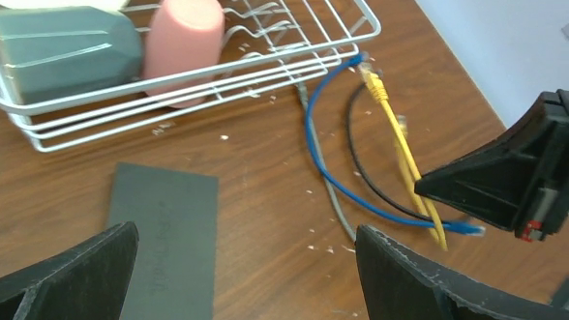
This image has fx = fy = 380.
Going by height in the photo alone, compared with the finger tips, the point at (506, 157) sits higher.
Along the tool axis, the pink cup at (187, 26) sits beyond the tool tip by 0.22 metres.
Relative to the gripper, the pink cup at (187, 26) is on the left.
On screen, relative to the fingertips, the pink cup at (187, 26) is higher.
